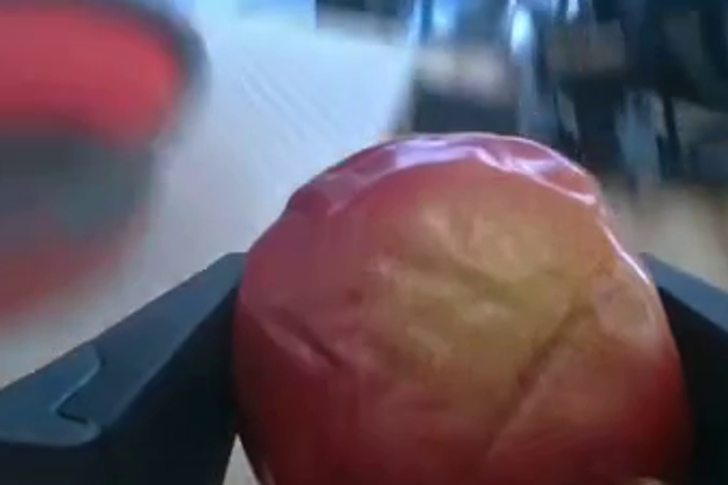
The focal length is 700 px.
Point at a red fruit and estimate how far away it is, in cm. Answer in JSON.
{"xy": [462, 386], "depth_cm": 7.4}
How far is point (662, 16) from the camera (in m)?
0.412
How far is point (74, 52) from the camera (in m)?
0.323
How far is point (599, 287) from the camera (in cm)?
8.0
